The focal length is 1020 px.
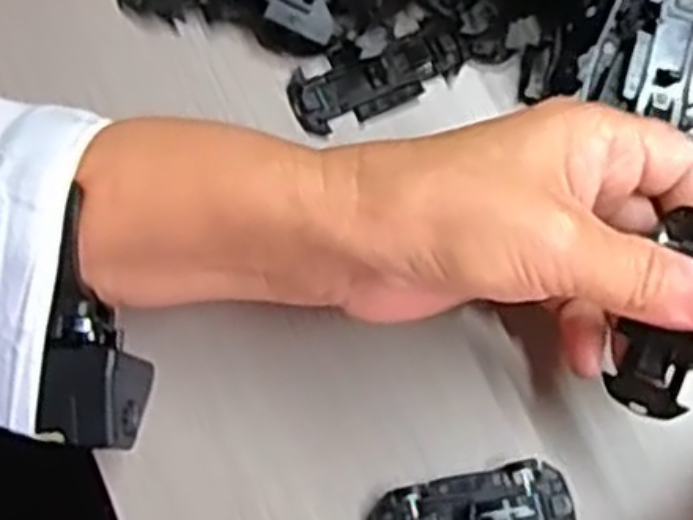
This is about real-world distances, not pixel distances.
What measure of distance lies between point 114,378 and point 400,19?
0.563 feet

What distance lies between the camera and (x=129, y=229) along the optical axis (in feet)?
0.999

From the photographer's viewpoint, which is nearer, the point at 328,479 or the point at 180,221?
the point at 180,221

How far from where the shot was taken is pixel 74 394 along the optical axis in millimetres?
315

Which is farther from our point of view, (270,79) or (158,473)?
(270,79)

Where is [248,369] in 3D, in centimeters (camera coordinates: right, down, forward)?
(-3.3, 3.7, 34.8)

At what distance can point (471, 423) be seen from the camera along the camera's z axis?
13.83 inches

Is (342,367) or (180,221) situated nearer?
(180,221)

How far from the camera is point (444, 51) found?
0.382 meters

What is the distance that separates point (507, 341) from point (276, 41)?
141mm

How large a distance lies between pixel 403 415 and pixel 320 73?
0.130 meters

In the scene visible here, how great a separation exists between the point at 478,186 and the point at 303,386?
0.343 feet

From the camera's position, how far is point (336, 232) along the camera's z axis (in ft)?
0.946

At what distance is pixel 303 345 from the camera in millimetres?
351

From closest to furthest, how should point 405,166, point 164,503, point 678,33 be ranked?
point 405,166
point 164,503
point 678,33

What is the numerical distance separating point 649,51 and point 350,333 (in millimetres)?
152

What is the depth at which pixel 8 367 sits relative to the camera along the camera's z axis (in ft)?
1.020

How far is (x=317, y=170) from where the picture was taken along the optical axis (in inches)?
11.60

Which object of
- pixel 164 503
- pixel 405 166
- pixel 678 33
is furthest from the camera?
pixel 678 33

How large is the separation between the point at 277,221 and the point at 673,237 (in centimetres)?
12.3

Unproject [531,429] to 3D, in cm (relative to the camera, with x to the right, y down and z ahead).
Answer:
(6.3, 5.7, 35.0)

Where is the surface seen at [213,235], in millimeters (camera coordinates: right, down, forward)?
(-40, -7, 303)

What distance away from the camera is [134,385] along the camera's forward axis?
32.8 cm
